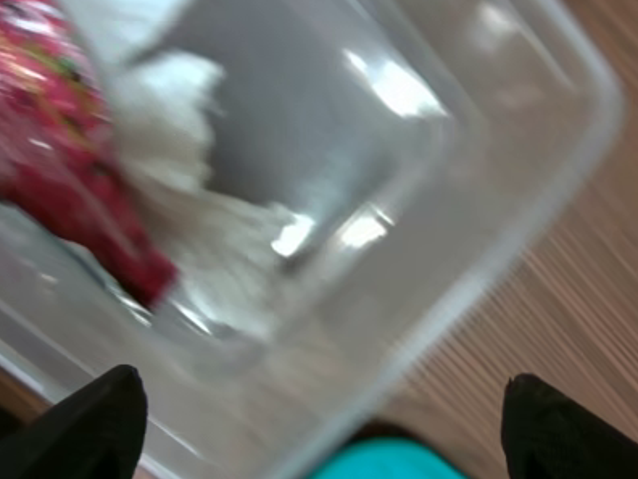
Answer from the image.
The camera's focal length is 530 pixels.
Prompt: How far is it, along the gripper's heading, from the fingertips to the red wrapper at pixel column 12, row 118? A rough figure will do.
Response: The red wrapper at pixel column 12, row 118 is 12 centimetres ahead.

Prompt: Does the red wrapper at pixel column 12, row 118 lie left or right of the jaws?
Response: Confirmed: left.

